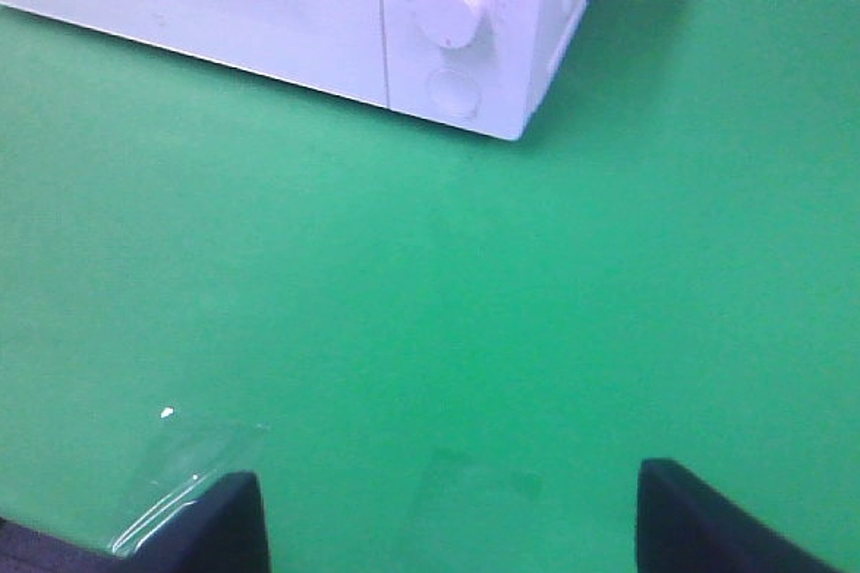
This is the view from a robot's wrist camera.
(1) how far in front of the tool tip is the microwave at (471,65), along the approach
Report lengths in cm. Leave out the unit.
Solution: 35.5
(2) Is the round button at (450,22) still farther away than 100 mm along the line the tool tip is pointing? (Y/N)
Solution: Y
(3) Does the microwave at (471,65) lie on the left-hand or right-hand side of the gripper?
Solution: right
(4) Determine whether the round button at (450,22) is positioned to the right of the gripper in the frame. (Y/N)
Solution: Y
